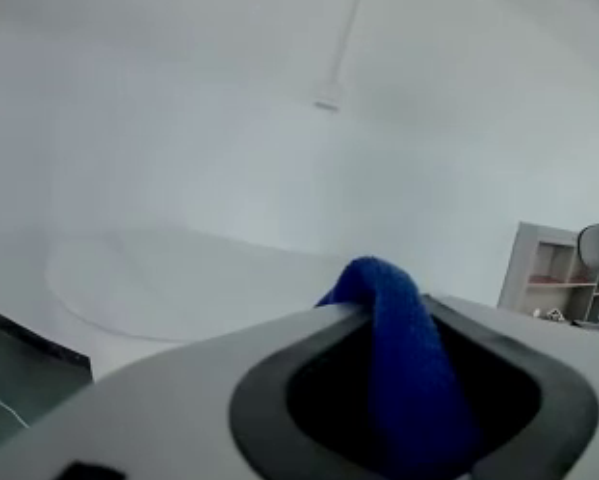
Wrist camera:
(1) Tell me the distance between the camera and the point at (299,68). [cm] Answer in JSON.
Solution: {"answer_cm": 91.6}
(2) Say the depth of the point at (528,130). [cm] Answer in JSON.
Solution: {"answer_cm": 101.2}
(3) What distance is there between the point at (528,130) and the point at (284,106)? [cm] Answer in JSON.
Solution: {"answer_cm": 113.8}
(4) What is the distance between the camera and the point at (311,278)? [cm] Answer in JSON.
Solution: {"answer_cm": 118.6}
(5) distance from camera to the point at (370,230)? [cm] Answer in JSON.
Solution: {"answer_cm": 113.6}
(6) Estimate how far from the lens the point at (284,106) is. [cm] Answer in JSON.
Solution: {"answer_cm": 96.2}
(7) Depth order question: does the point at (517,201) come after the point at (245,49) going away from the camera? Answer in JSON.
Solution: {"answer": true}
(8) How long would a straight line from the point at (311,278) to the point at (517,201) be? [cm] Answer in JSON.
Solution: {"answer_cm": 102.7}
